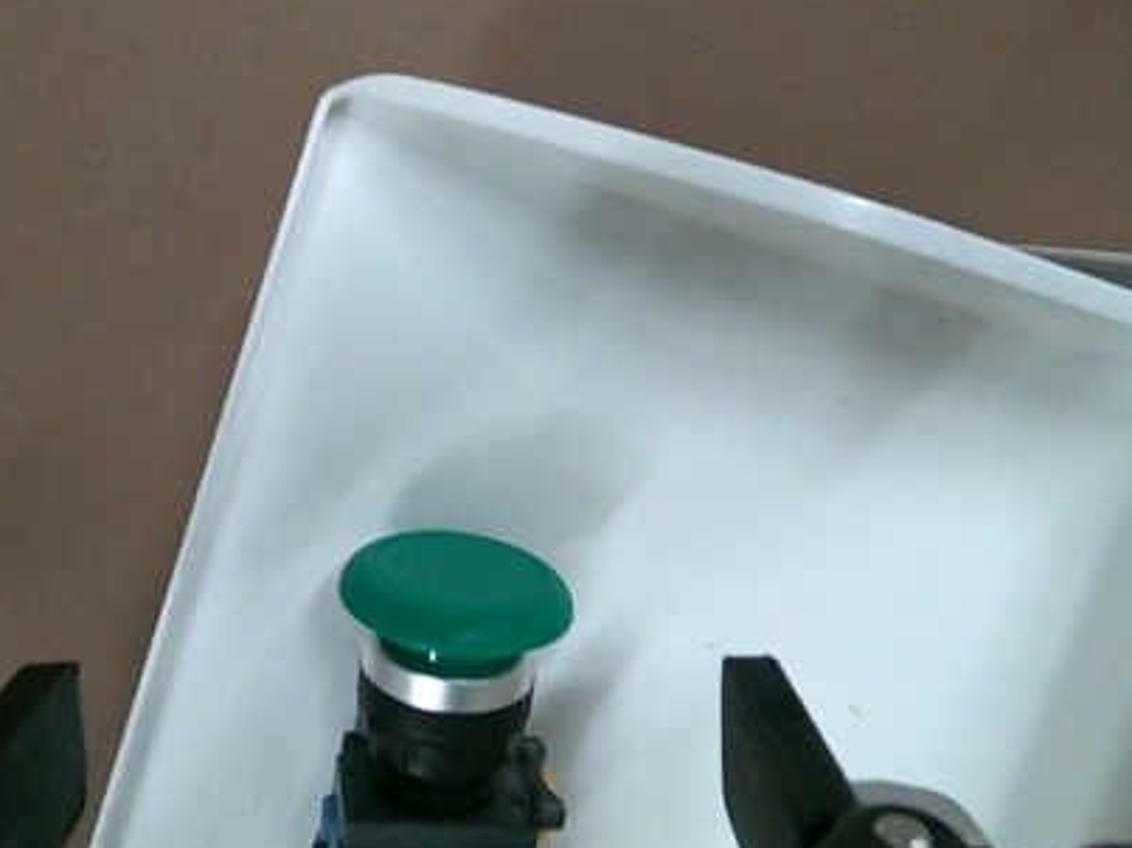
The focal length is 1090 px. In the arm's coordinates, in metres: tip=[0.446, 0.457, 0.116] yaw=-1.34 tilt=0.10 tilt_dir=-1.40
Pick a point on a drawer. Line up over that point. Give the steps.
Drawer: pixel (498, 332)
Spot straight below the gripper: (400, 671)
Offset right in the image ≈ 0.019 m
Offset up in the image ≈ 0.047 m
Image right, in the arm's axes = (cos(yaw), sin(yaw)) = (cos(-1.34), sin(-1.34)) = (0.229, -0.973)
Image up, in the arm's axes = (-sin(yaw), cos(yaw)) = (0.973, 0.229)
Move = offset right * image right + offset up * image up = 0.019 * (0.229, -0.973) + 0.047 * (0.973, 0.229) = (0.050, -0.008) m
New position = tip + move = (0.446, 0.457) + (0.050, -0.008) = (0.496, 0.449) m
Distance to move = sqrt(0.050^2 + (-0.008)^2) = 0.051 m
Already lined up (within 0.02 m)? 0.051 >= 0.02, so no
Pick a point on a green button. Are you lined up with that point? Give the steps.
Green button: pixel (445, 683)
Spot straight below the gripper: (400, 671)
Offset right in the image ≈ 0.007 m
Offset up in the image ≈ -0.002 m
Image right, in the arm's axes = (cos(yaw), sin(yaw)) = (cos(-1.34), sin(-1.34)) = (0.229, -0.973)
Image up, in the arm's axes = (-sin(yaw), cos(yaw)) = (0.973, 0.229)
Move = offset right * image right + offset up * image up = 0.007 * (0.229, -0.973) + (-0.002) * (0.973, 0.229) = (0.000, -0.007) m
New position = tip + move = (0.446, 0.457) + (0.000, -0.007) = (0.446, 0.450) m
Distance to move = sqrt(0.000^2 + (-0.007)^2) = 0.007 m
Lined up (within 0.02 m)? 0.007 < 0.02, so yes
